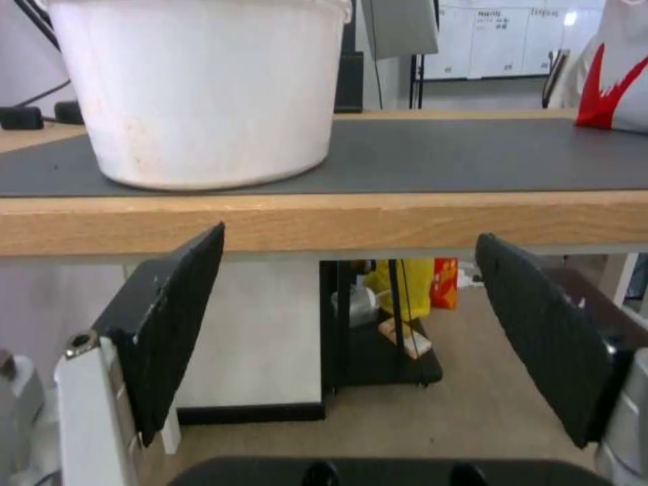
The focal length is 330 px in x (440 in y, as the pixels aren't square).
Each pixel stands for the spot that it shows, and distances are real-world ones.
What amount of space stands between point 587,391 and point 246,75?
194 mm

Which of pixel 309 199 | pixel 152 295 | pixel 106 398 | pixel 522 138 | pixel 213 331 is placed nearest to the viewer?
pixel 106 398

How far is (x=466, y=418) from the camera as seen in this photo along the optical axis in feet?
3.597

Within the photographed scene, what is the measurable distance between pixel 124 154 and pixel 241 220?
0.084 m

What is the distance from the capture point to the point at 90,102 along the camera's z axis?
20.2cm

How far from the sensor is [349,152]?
1.093 ft

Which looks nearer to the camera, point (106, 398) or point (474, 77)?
point (106, 398)

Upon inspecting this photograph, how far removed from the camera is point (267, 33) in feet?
0.643

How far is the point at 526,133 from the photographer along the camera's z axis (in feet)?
1.422

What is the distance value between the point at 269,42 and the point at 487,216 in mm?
158

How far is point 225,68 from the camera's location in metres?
0.192

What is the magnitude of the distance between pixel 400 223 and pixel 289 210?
7.0 cm

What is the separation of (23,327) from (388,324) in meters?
1.170

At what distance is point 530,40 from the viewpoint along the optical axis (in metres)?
2.703

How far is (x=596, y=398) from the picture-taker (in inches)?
3.00

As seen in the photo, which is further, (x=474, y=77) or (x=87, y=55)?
(x=474, y=77)

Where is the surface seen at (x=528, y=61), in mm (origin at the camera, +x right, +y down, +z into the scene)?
(1730, -1155, 2741)

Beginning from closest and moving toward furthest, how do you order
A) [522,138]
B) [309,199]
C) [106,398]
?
[106,398] < [309,199] < [522,138]

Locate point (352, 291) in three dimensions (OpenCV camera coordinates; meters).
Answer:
(0.121, 0.153, 1.408)

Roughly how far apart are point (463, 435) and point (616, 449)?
44.35 inches

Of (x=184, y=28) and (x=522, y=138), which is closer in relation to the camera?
(x=184, y=28)

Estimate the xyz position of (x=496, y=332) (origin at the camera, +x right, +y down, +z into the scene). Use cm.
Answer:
(77.7, 29.8, 146.7)

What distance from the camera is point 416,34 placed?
1726 millimetres
